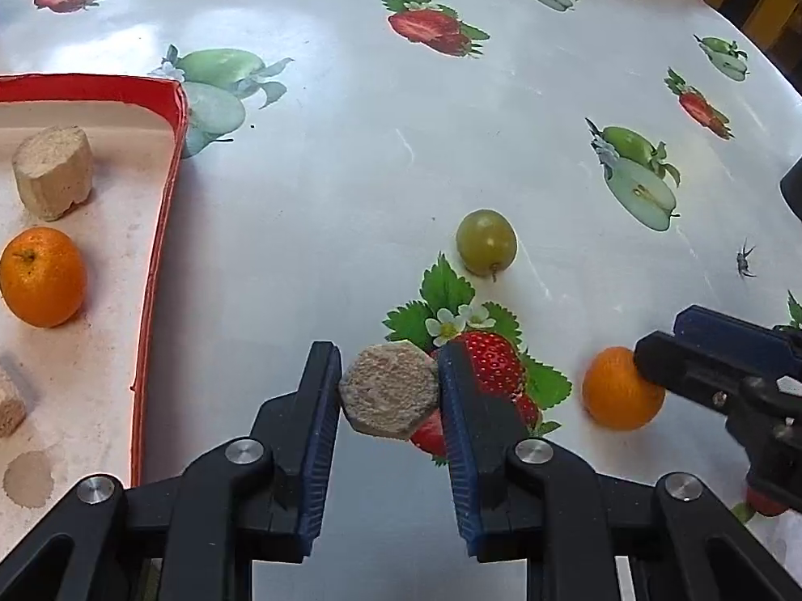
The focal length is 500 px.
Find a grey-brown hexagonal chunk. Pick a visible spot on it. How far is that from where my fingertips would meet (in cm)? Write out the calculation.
Where the fingertips would meet: at (385, 358), depth ≈ 13.1 cm
Grey-brown hexagonal chunk: at (392, 382), depth ≈ 11.2 cm
Forward = object depth - fingertip depth = 11.2 - 13.1 = -1.9 cm
Right of the fingertips ≈ 0.2 cm
Down from the fingertips ≈ 0.1 cm
Distance = sqrt(forward^2 + right^2 + down^2) = sqrt((-1.9)^2 + 0.2^2 + 0.1^2) = 1.9 cm
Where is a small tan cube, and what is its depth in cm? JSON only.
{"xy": [49, 162], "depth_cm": 16.1}
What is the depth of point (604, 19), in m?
0.445
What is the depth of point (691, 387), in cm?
14.4
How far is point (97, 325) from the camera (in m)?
0.160
